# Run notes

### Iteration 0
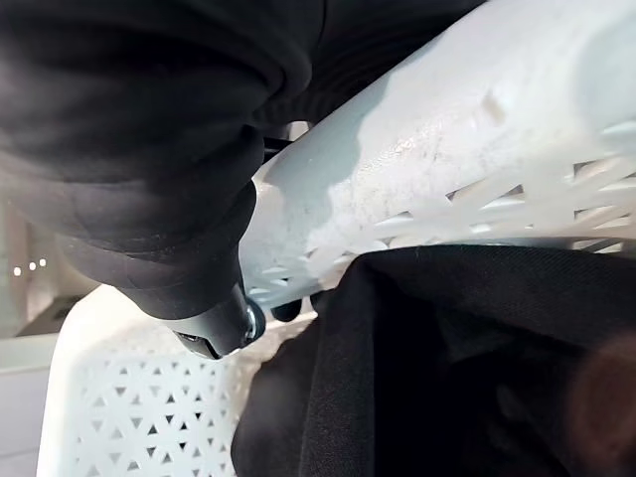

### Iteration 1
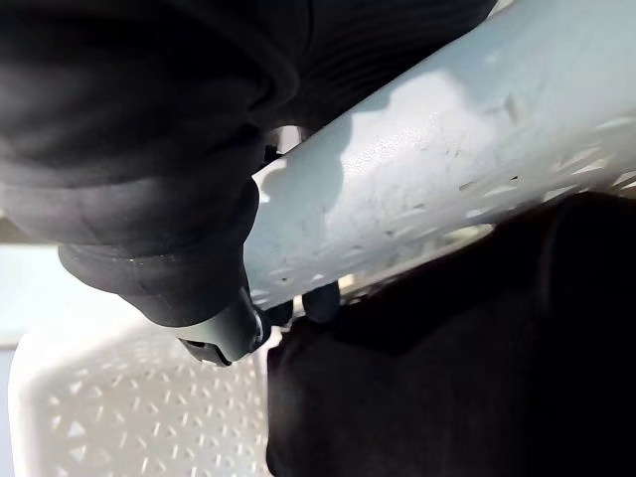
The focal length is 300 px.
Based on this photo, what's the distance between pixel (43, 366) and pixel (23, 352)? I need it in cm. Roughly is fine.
1 cm.

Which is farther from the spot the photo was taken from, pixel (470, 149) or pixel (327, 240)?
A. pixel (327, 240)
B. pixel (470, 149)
A

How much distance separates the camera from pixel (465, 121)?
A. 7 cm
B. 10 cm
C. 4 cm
A

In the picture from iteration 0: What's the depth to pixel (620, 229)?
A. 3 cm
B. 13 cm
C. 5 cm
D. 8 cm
D

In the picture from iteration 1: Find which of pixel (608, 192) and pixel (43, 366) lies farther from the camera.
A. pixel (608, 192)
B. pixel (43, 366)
B

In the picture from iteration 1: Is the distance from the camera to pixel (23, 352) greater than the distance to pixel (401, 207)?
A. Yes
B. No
A

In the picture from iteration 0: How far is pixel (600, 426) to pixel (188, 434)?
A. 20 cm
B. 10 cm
A

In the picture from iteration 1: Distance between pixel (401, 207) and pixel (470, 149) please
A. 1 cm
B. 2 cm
B

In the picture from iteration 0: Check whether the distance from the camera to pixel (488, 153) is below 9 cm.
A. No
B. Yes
B

